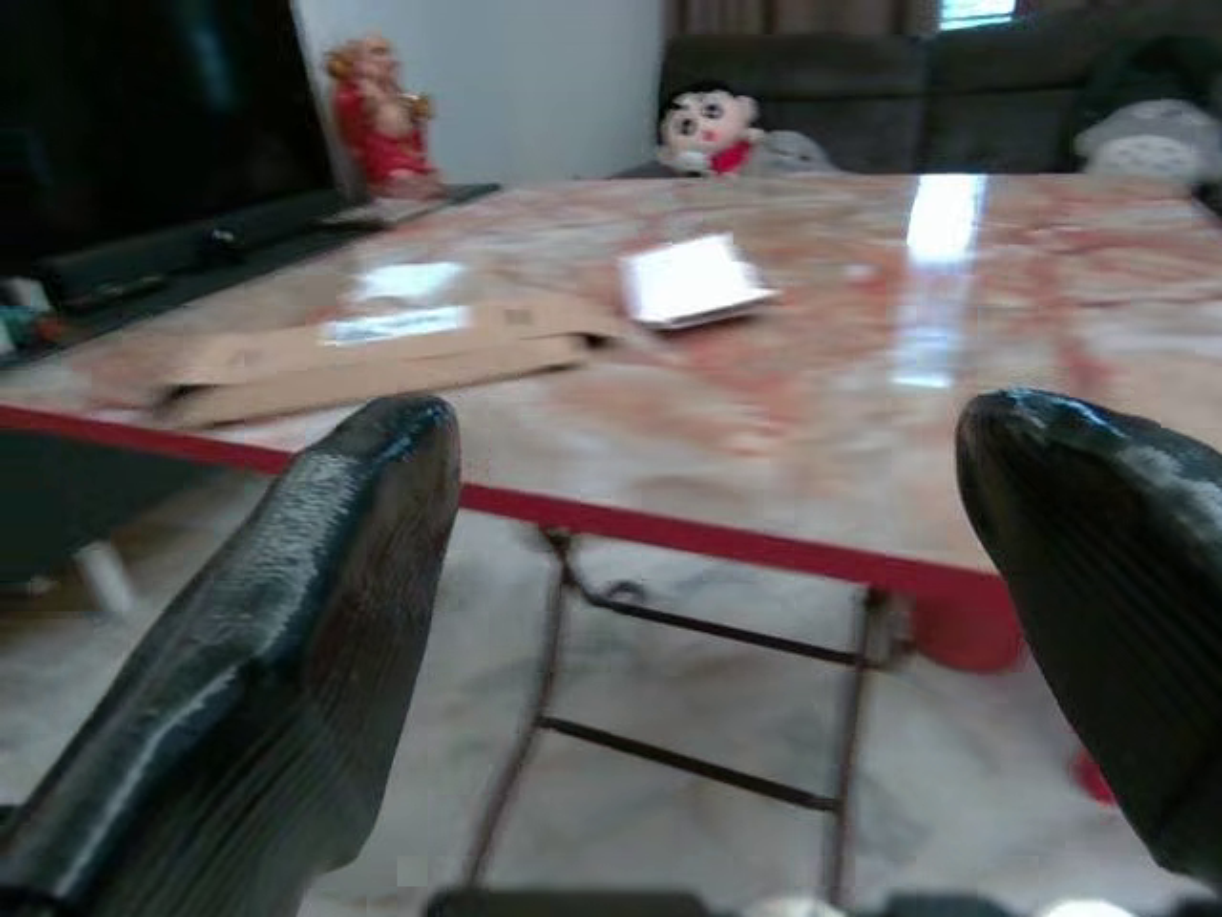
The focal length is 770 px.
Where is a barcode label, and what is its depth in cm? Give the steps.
Location: (371, 329)
Endpoints: (323, 335), (468, 315)
Size in pixels = sqrt((468 - 323)**2 + (335 - 315)**2) = 146 px
Physical size ~ 10.5 cm
Distance = focal length * physical size / size in pixels = 770 * 10.5 / 146 = 55.4 cm
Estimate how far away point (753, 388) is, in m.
0.442
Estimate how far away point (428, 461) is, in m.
0.085
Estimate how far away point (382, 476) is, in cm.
7.3
